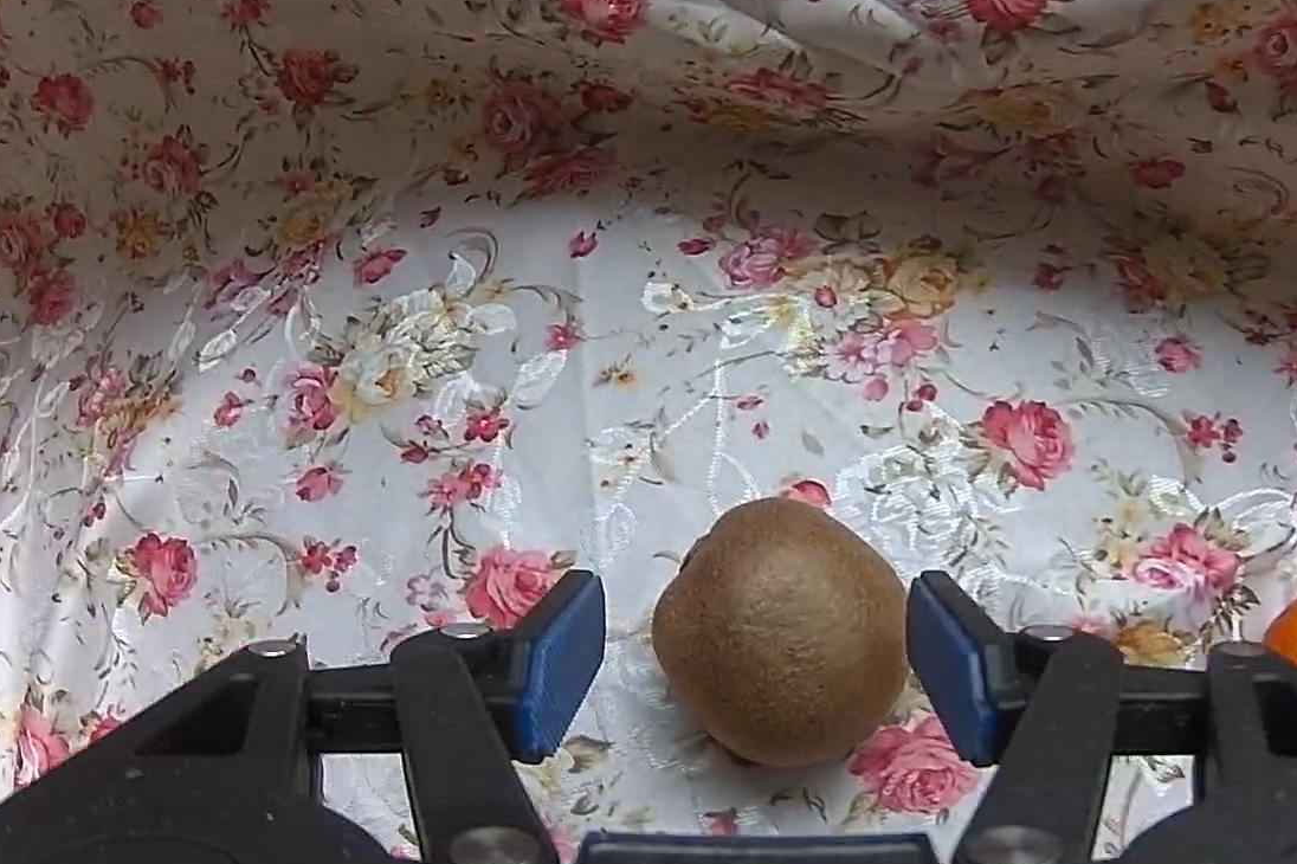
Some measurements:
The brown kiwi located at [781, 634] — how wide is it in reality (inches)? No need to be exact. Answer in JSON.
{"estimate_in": 2}
